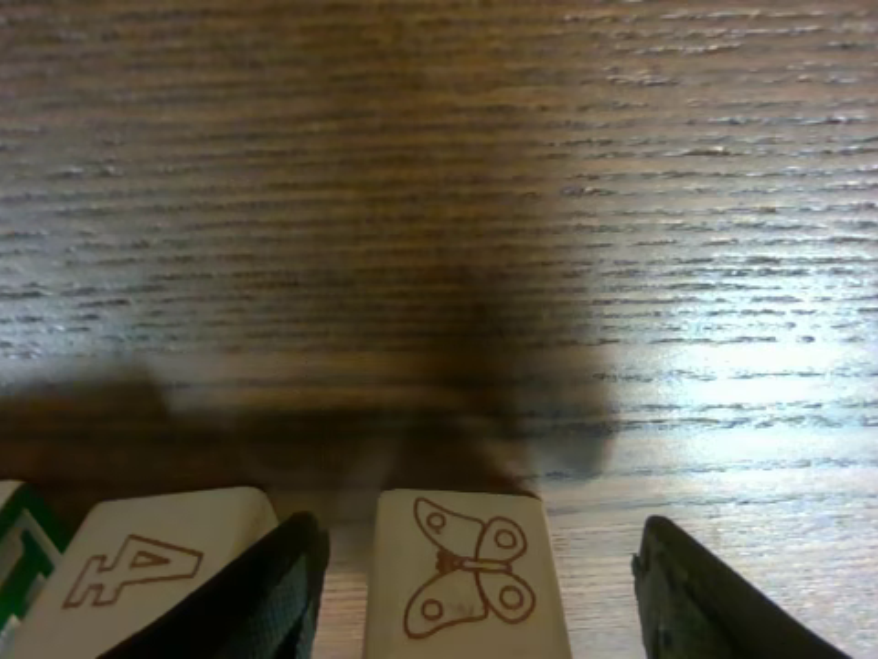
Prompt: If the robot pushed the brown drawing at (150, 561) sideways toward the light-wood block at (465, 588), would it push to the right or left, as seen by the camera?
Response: right

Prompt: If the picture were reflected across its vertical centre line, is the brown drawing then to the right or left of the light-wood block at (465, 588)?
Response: right

